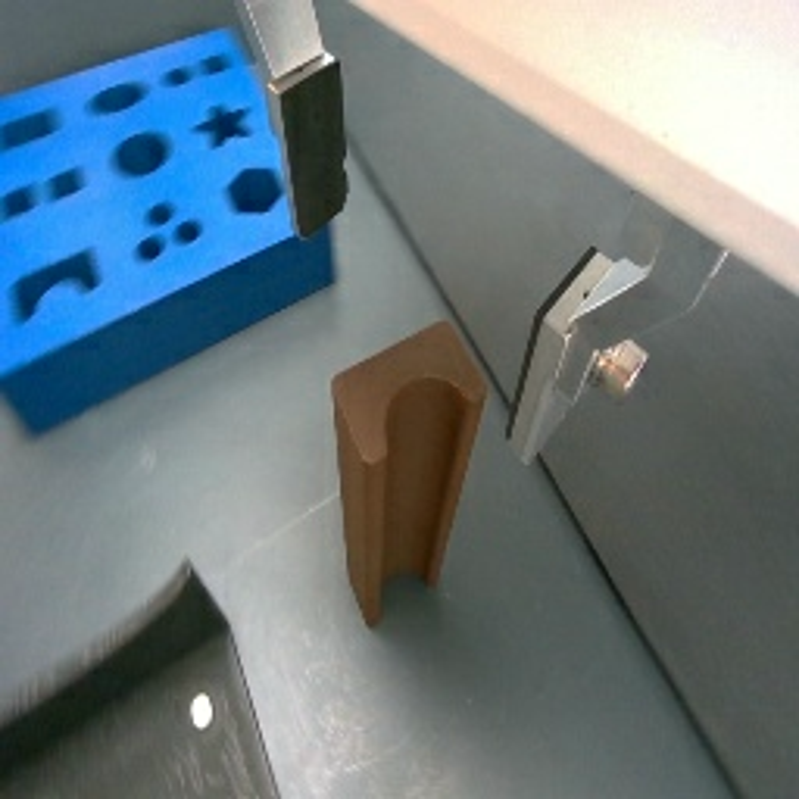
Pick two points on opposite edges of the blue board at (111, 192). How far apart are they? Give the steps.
Real size ~ 23.2 cm
Edges: (60, 79), (186, 358)
Size in pixels = sqrt((186 - 60)**2 + (358 - 79)**2) = 306 px
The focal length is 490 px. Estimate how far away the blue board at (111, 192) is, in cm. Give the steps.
Depth = focal length * real size / size in pixels = 490 * 23.2 / 306 = 37.2 cm
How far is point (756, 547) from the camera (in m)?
0.242
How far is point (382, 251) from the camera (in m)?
0.406
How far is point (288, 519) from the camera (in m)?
0.304
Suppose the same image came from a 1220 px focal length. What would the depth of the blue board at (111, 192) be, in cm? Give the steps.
Depth = focal length * real size / size in pixels = 1220 * 23.2 / 306 = 92.5 cm
